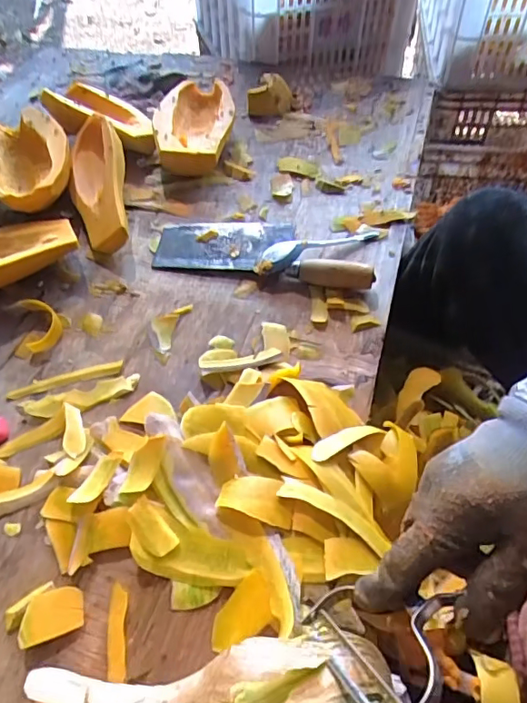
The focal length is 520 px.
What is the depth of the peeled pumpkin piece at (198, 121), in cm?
76.1
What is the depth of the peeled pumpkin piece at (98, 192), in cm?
67.1
